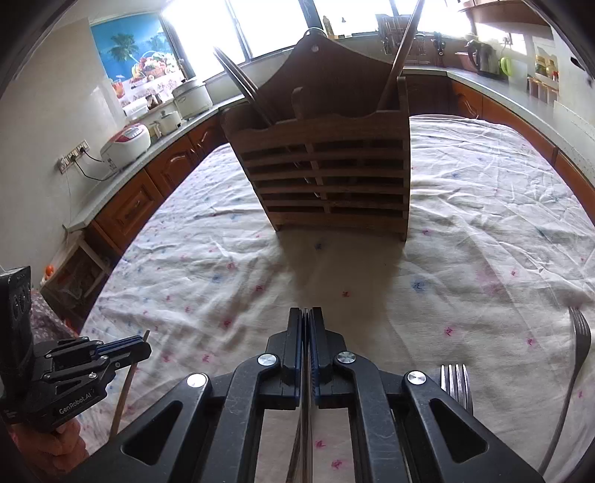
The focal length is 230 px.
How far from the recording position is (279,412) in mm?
127

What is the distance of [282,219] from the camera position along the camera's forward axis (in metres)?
0.235

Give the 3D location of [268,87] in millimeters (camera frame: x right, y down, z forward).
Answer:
(-33, -161, 177)

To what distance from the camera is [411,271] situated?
0.171 meters

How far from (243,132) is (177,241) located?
0.208 m

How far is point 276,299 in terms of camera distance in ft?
0.623

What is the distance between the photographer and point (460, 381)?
0.104 meters

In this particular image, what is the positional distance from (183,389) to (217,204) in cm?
31.4

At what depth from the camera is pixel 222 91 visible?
1650 millimetres

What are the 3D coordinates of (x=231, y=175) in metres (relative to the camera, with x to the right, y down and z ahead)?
(-0.131, -0.146, 0.392)

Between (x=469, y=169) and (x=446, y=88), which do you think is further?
(x=446, y=88)

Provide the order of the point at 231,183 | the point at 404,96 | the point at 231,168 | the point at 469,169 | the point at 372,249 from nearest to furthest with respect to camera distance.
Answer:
the point at 404,96, the point at 372,249, the point at 469,169, the point at 231,183, the point at 231,168

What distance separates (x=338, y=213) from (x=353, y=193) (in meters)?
0.026

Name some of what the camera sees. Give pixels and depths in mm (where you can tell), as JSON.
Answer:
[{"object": "thin metal utensil", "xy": [303, 438]}, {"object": "wooden holder", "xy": [327, 174], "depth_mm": 172}]

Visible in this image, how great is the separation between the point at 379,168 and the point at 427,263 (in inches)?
3.42

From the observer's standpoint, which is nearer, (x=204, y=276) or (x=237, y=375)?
(x=237, y=375)

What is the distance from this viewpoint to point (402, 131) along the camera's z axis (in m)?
0.122

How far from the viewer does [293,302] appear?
0.184 m
